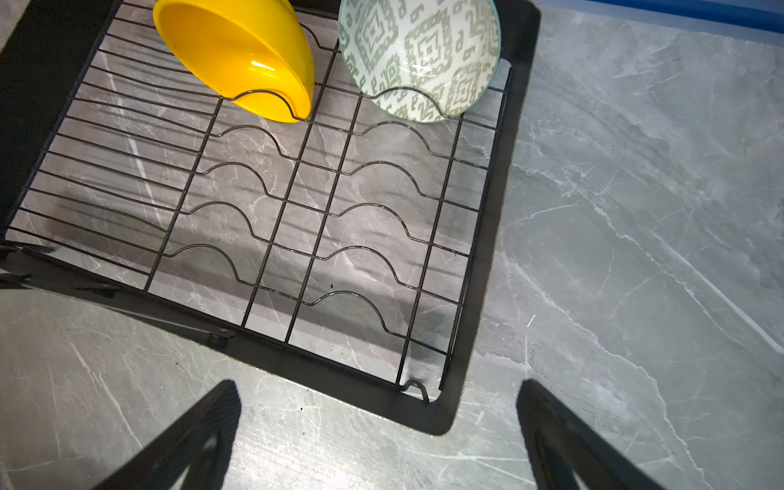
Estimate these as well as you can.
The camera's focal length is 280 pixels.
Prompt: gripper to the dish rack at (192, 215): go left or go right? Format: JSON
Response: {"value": "left"}

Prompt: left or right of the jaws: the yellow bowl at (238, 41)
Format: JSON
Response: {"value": "left"}

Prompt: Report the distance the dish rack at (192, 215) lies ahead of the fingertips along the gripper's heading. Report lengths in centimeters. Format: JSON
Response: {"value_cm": 18.2}

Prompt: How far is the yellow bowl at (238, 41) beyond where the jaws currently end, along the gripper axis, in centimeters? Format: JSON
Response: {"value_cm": 22.0}

